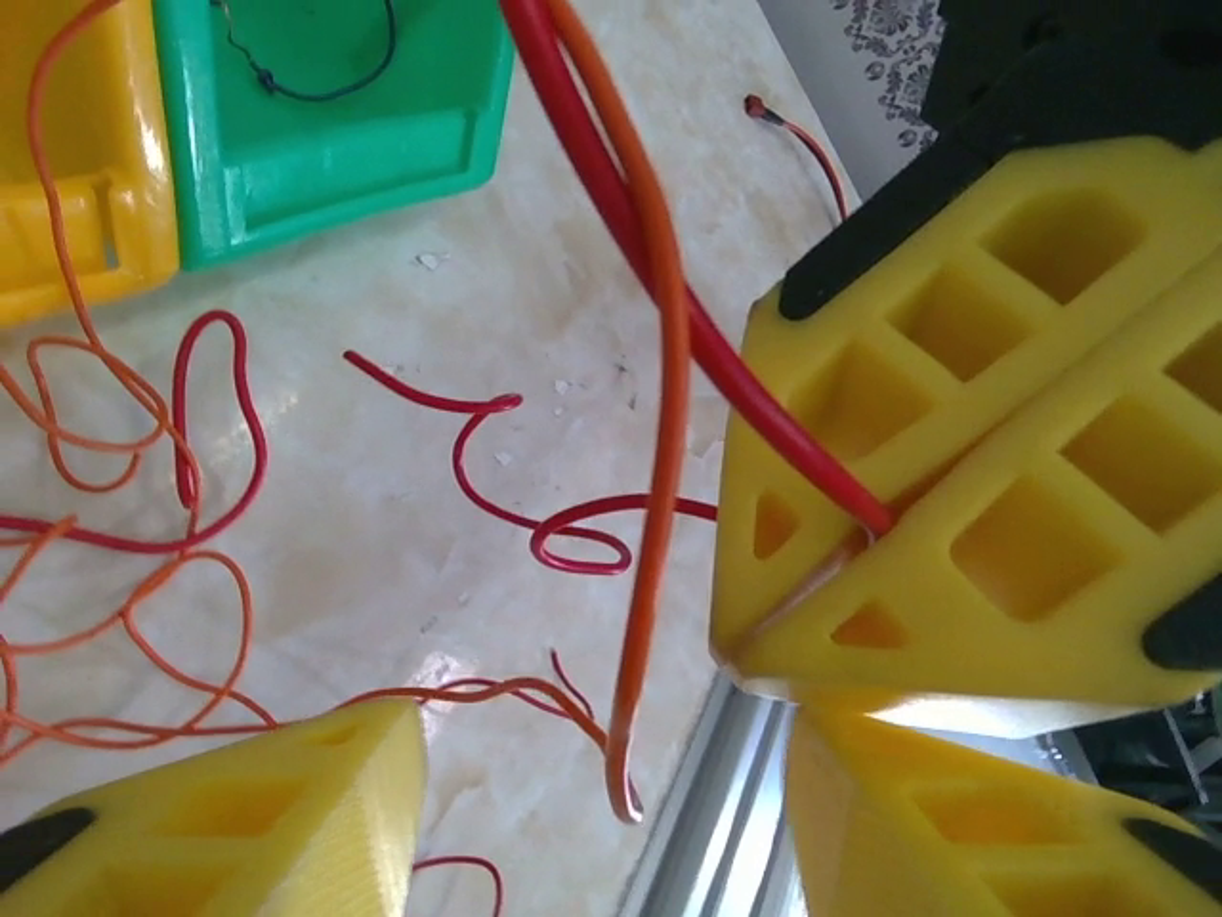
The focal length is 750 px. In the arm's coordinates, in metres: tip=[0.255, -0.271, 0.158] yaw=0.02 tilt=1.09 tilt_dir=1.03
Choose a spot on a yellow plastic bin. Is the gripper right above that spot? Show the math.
Yellow plastic bin: pixel (104, 119)
Spot straight below the gripper: (604, 739)
Offset right in the image ≈ -0.063 m
Offset up in the image ≈ 0.119 m
Image right, in the arm's axes = (cos(yaw), sin(yaw)) = (cos(0.02), sin(0.02)) = (1.000, 0.020)
Image up, in the arm's axes = (-sin(yaw), cos(yaw)) = (-0.020, 1.000)
Move = offset right × image right + offset up × image up = -0.063 × (1.000, 0.020) + 0.119 × (-0.020, 1.000) = (-0.065, 0.118) m
Goal = tip + move = (0.255, -0.271) + (-0.065, 0.118) = (0.190, -0.153) m
Distance to move = √((-0.065)² + 0.118²) = 0.135 m
Lined up (within 0.02 m)? 0.135 ≥ 0.02, so no
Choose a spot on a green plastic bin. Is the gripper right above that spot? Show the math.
Green plastic bin: pixel (273, 170)
Spot straight below the gripper: (604, 739)
Offset right in the image ≈ -0.026 m
Offset up in the image ≈ 0.137 m
Image right, in the arm's axes = (cos(yaw), sin(yaw)) = (cos(0.02), sin(0.02)) = (1.000, 0.020)
Image up, in the arm's axes = (-sin(yaw), cos(yaw)) = (-0.020, 1.000)
Move = offset right × image right + offset up × image up = -0.026 × (1.000, 0.020) + 0.137 × (-0.020, 1.000) = (-0.029, 0.136) m
Goal = tip + move = (0.255, -0.271) + (-0.029, 0.136) = (0.226, -0.135) m
Distance to move = √((-0.029)² + 0.136²) = 0.139 m
Lined up (within 0.02 m)? 0.139 ≥ 0.02, so no
